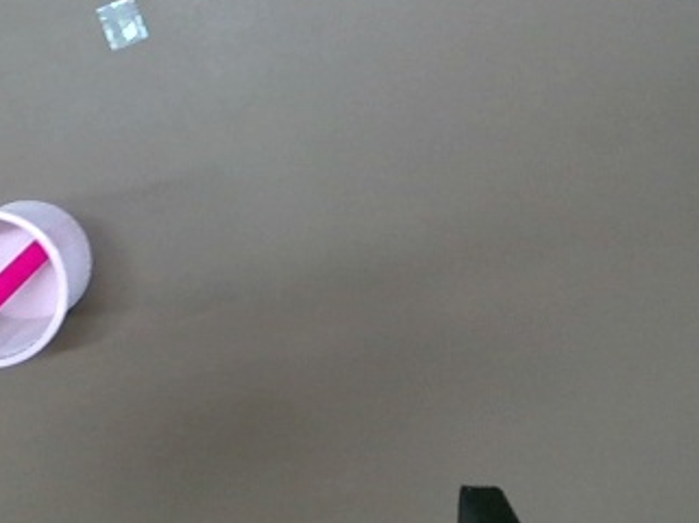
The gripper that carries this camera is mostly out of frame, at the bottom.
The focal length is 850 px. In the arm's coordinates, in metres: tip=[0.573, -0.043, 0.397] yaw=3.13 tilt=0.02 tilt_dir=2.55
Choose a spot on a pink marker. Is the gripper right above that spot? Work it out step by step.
Pink marker: pixel (9, 280)
Going straight down, the gripper lands at: (240, 220)
Error right in the picture ≈ -0.136 m
Error up in the picture ≈ -0.024 m
Picture right, in the arm's axes = (cos(yaw), sin(yaw)) = (cos(3.13), sin(3.13)) = (-1.000, 0.012)
Picture up, in the arm's axes = (-sin(yaw), cos(yaw)) = (-0.012, -1.000)
Move = error right · picture right + error up · picture up = -0.136 · (-1.000, 0.012) + (-0.024) · (-0.012, -1.000) = (0.136, 0.022) m
New position = tip + move = (0.573, -0.043) + (0.136, 0.022) = (0.709, -0.021) m
Length of the move = √(0.136² + 0.022²) = 0.138 m
Lined up (within 0.02 m)? 0.138 ≥ 0.02, so no
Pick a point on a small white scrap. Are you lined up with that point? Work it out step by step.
Small white scrap: pixel (120, 18)
Going straight down, the gripper lands at: (240, 220)
Error right in the picture ≈ -0.074 m
Error up in the picture ≈ 0.133 m
Picture right, in the arm's axes = (cos(yaw), sin(yaw)) = (cos(3.13), sin(3.13)) = (-1.000, 0.012)
Picture up, in the arm's axes = (-sin(yaw), cos(yaw)) = (-0.012, -1.000)
Move = error right · picture right + error up · picture up = -0.074 · (-1.000, 0.012) + 0.133 · (-0.012, -1.000) = (0.072, -0.134) m
New position = tip + move = (0.573, -0.043) + (0.072, -0.134) = (0.645, -0.177) m
Length of the move = √(0.072² + (-0.134)²) = 0.152 m
Lined up (within 0.02 m)? 0.152 ≥ 0.02, so no
